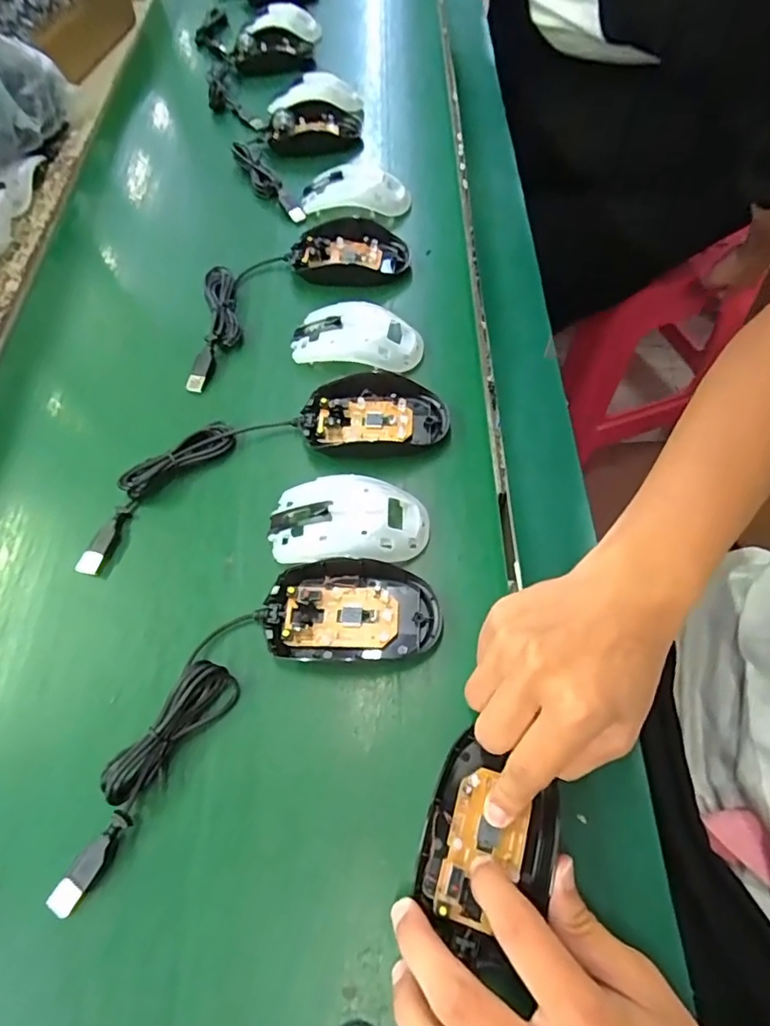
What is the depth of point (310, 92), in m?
0.575
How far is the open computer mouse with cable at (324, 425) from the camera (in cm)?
38.6
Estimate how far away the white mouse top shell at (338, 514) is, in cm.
35.2
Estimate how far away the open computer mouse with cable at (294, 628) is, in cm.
31.2
